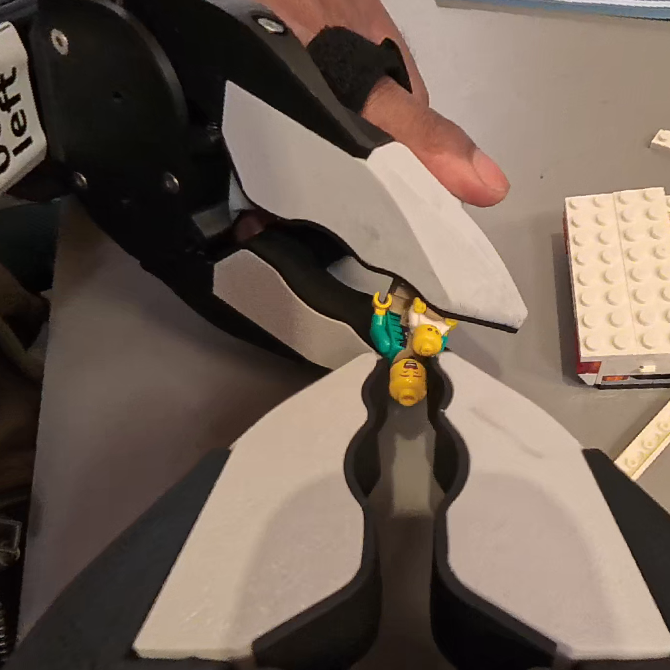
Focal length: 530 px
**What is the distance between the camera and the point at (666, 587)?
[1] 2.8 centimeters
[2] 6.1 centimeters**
2

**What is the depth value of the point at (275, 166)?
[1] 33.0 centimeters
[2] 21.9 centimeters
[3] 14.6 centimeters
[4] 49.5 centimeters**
3

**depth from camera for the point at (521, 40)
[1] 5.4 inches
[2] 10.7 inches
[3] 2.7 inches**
2

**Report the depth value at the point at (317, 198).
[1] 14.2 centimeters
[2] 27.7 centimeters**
1

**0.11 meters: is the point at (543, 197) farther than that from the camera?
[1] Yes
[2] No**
1

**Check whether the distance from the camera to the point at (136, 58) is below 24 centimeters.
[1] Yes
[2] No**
1

